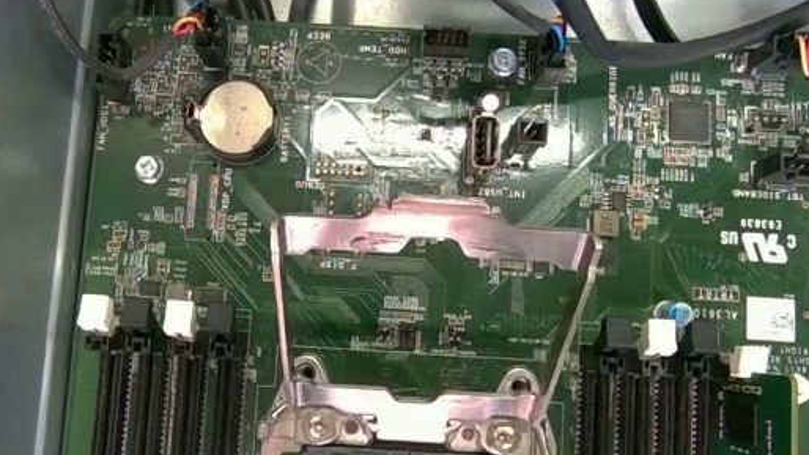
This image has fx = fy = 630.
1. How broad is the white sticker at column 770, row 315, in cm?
The white sticker at column 770, row 315: about 1.3 centimeters.
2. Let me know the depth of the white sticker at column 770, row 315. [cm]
16.4 centimeters or so.
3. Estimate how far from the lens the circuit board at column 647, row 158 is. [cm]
16.9 centimeters from the camera.
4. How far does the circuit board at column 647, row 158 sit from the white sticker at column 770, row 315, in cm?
Straight line: 5.3 centimeters.
